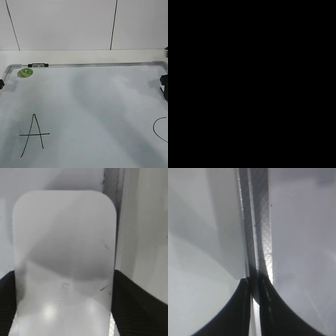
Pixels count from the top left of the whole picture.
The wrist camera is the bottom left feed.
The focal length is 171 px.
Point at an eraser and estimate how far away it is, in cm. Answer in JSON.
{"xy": [64, 262], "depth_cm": 10.3}
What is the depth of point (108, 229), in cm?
10.1
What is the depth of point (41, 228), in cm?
10.0
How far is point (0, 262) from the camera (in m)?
0.134
